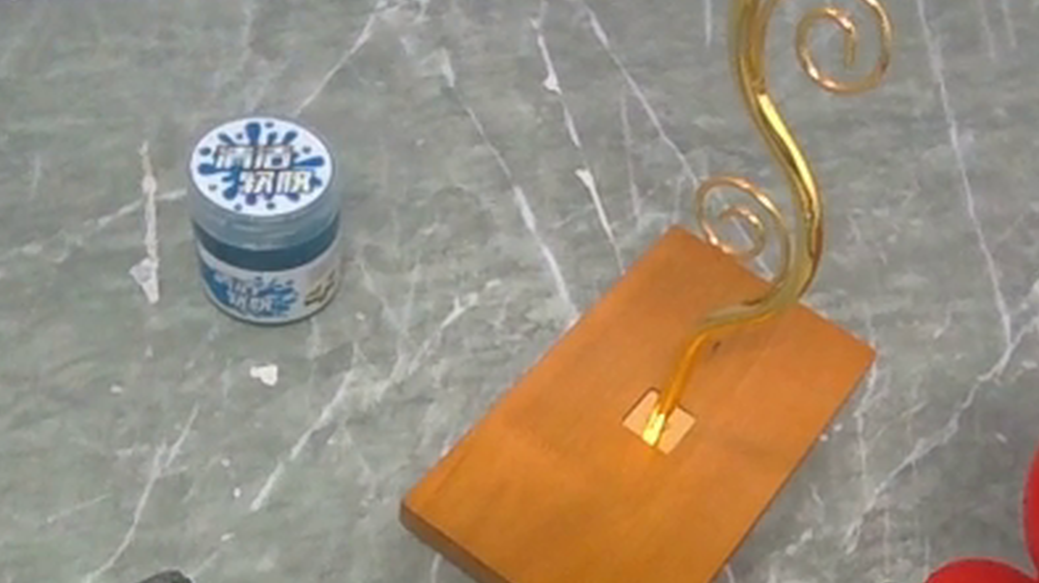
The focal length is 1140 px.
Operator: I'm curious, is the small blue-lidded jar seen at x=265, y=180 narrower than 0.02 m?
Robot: No.
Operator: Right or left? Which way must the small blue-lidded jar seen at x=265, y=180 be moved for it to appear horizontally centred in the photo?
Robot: Right.
